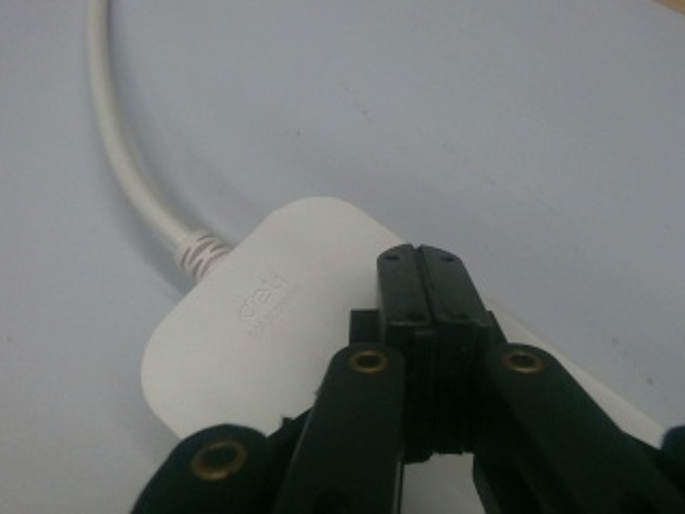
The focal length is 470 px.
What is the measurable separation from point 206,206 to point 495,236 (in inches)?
3.88

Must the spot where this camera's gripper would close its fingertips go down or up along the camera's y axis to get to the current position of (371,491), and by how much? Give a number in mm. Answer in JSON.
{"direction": "down", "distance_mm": 17}

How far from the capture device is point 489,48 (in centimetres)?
19.5

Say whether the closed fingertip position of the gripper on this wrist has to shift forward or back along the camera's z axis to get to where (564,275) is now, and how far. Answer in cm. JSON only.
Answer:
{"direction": "forward", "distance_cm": 3.9}

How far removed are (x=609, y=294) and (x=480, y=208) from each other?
0.050 m

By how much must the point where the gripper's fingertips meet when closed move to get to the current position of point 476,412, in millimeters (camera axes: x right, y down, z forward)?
(8, 17, -37)

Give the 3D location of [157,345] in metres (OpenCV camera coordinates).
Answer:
(-0.042, 0.020, 0.108)

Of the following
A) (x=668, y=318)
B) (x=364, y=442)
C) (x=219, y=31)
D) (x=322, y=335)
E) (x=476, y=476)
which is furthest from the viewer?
(x=219, y=31)

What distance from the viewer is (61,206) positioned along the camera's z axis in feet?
0.518

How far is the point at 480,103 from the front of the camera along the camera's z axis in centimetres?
18.2

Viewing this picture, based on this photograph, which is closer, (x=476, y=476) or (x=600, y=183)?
(x=476, y=476)

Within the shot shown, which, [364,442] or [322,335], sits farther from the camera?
[322,335]

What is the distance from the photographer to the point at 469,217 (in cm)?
16.0

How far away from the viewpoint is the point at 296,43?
193 mm

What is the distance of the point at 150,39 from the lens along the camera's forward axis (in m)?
0.192

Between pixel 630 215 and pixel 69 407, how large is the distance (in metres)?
0.190

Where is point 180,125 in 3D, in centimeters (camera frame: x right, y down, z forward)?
(-5.9, -4.8, 17.3)

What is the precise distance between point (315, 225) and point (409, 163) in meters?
0.061

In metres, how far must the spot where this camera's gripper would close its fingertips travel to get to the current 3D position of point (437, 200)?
0.061

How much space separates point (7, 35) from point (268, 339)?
17.9cm

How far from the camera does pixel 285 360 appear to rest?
107mm

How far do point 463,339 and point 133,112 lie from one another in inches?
6.08

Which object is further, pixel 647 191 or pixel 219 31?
pixel 219 31

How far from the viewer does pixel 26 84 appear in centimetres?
18.0

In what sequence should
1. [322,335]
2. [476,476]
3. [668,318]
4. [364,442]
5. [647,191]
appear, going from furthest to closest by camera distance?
[647,191]
[668,318]
[322,335]
[476,476]
[364,442]

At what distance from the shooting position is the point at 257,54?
0.190 metres

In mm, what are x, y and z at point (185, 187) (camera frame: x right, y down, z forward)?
(-54, -24, 162)
